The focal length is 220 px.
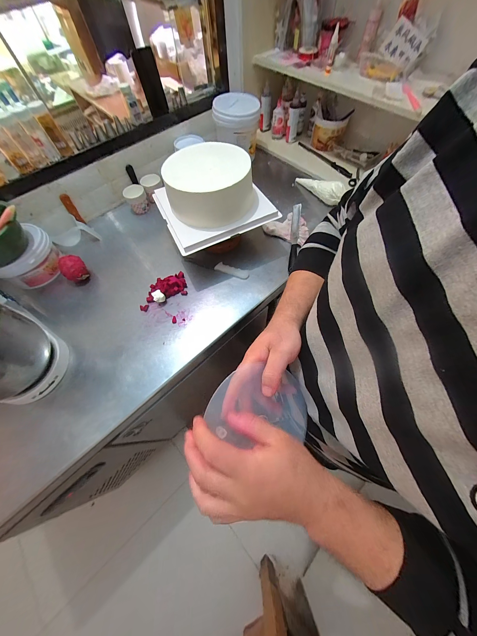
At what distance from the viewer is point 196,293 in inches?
28.38

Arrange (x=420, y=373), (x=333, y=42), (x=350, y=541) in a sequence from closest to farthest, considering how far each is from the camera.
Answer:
(x=420, y=373), (x=350, y=541), (x=333, y=42)

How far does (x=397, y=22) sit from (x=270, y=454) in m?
1.351

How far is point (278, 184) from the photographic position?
3.331 feet

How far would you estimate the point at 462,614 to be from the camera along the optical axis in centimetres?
17.4

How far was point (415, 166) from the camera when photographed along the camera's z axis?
207 millimetres

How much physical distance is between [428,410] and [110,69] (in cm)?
265.3

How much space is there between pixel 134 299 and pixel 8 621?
1527mm

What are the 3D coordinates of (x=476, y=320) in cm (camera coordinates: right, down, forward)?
(15.4, 0.2, 14.0)

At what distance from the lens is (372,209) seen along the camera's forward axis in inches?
9.79

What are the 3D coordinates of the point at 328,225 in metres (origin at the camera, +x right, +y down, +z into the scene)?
(0.149, -0.154, 0.359)

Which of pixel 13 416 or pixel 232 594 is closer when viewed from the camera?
pixel 13 416

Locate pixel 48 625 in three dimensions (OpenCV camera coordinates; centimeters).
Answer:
(-80.2, 129.9, 91.3)

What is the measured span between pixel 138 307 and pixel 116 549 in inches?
49.08

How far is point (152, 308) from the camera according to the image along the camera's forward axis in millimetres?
688

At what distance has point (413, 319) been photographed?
178mm

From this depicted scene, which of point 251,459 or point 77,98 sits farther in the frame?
point 77,98

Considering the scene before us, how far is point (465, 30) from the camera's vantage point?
2.089 ft

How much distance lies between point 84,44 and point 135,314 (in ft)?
6.771

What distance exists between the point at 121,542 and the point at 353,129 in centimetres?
226.9

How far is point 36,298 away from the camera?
2.443ft

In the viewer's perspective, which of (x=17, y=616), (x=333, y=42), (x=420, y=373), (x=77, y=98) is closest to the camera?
(x=420, y=373)
